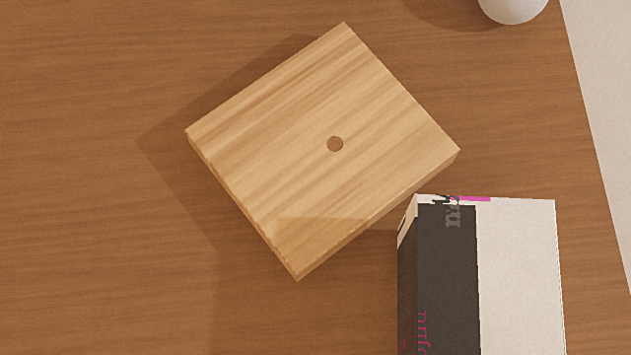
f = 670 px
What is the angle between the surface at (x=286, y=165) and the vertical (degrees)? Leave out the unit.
90
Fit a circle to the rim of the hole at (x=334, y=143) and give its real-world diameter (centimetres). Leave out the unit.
0.7
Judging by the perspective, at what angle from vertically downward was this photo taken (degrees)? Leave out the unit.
19
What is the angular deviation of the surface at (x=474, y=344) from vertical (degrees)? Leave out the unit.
90
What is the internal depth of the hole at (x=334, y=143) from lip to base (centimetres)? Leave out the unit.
0.4
